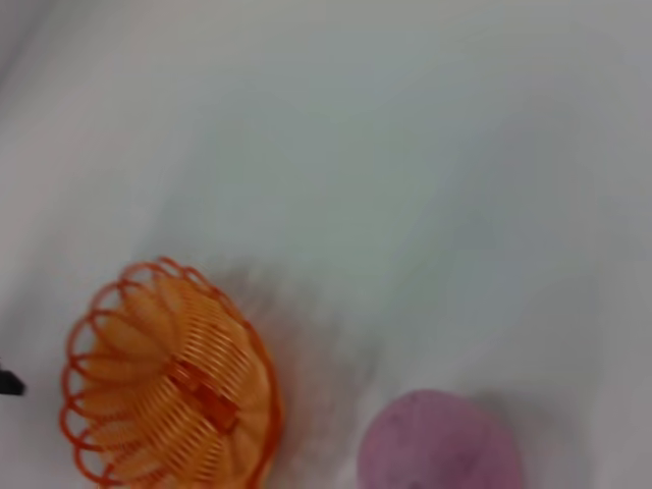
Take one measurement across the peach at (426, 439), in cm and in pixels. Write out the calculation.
True span ≈ 6.1 cm
Edges: (364, 439), (513, 439)
Apparent span = 513 − 364 = 149 px
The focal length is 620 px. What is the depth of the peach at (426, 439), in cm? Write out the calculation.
Distance from the camera = focal length × true span ÷ apparent span = 620 × 6.1 ÷ 149 = 25.4 cm
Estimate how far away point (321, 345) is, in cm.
33.6
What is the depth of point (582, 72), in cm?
31.8
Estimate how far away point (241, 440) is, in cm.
32.5
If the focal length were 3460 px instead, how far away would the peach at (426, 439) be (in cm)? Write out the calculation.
Distance from the camera = focal length × true span ÷ apparent span = 3460 × 6.1 ÷ 149 = 141.7 cm
